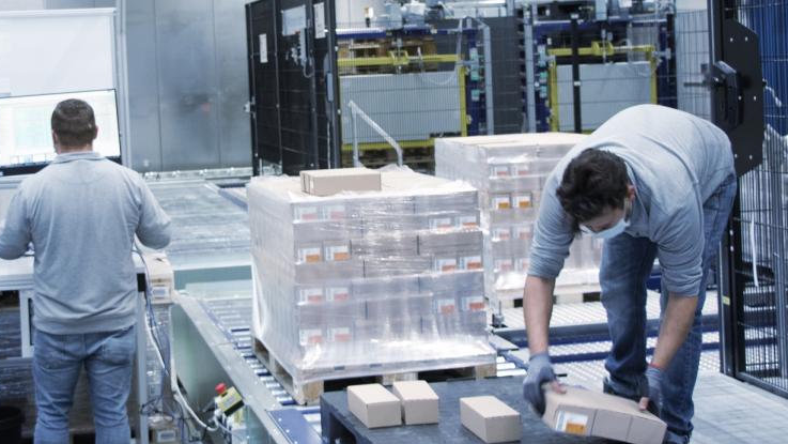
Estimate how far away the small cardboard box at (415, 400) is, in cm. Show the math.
Opposite edges: (394, 393), (436, 393)
Actual size ≈ 15.0 cm
Size in pixels = 436 - 394 = 42 px
Focal length ≈ 1180 px
Depth = focal length * actual size / size in pixels = 1180 * 15.0 / 42 = 421.4 cm
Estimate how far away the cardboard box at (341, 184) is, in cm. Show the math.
Opposite edges: (300, 184), (382, 179)
Actual size ≈ 38.9 cm
Size in pixels = sqrt((382 - 300)^2 + (184 - 179)^2) = 82 px
Depth = focal length * actual size / size in pixels = 1180 * 38.9 / 82 = 559.8 cm
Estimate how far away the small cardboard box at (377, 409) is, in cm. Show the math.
Opposite edges: (347, 406), (401, 406)
Actual size ≈ 19.0 cm
Size in pixels = 401 - 347 = 54 px
Depth = focal length * actual size / size in pixels = 1180 * 19.0 / 54 = 415.2 cm
